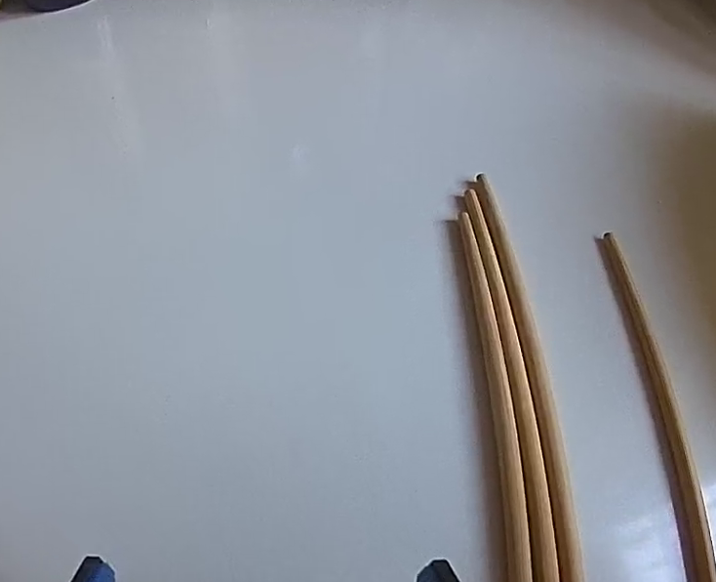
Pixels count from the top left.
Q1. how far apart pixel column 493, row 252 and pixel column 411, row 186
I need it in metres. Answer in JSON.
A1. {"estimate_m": 0.04}

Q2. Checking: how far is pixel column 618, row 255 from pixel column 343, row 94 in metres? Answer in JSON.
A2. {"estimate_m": 0.13}

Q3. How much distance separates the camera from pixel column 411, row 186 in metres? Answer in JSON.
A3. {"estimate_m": 0.23}

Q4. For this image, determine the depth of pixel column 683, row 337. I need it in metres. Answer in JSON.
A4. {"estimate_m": 0.21}

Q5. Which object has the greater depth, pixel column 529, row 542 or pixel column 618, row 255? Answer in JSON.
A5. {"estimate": "pixel column 618, row 255"}

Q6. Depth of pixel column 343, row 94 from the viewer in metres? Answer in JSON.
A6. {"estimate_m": 0.26}

